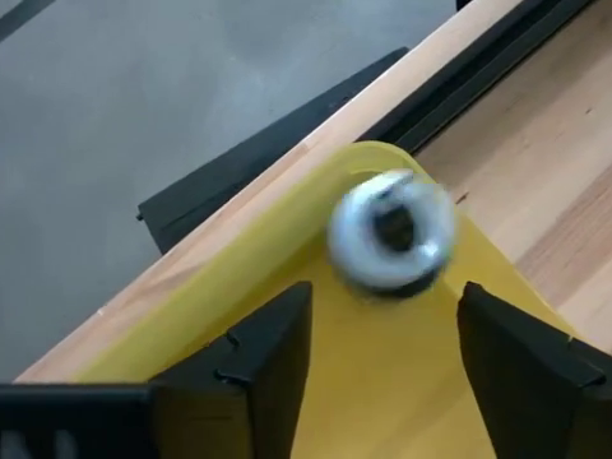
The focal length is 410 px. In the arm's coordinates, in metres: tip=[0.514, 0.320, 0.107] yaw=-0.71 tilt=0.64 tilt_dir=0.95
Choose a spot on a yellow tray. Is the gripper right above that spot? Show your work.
Yellow tray: at (390, 406)
Going straight down, the gripper lands at: (389, 326)
Offset right in the picture ≈ 0.000 m
Offset up in the picture ≈ -0.035 m
Picture right, in the arm's axes = (cos(yaw), sin(yaw)) = (cos(-0.71), sin(-0.71)) = (0.758, -0.652)
Picture up, in the arm's axes = (-sin(yaw), cos(yaw)) = (0.652, 0.758)
Move = offset right × picture right + offset up × picture up = 0.000 × (0.758, -0.652) + (-0.035) × (0.652, 0.758) = (-0.023, -0.027) m
Goal = tip + move = (0.514, 0.320) + (-0.023, -0.027) = (0.491, 0.293) m
Distance to move = √((-0.023)² + (-0.027)²) = 0.035 m
Lined up (within 0.02 m)? 0.035 ≥ 0.02, so no
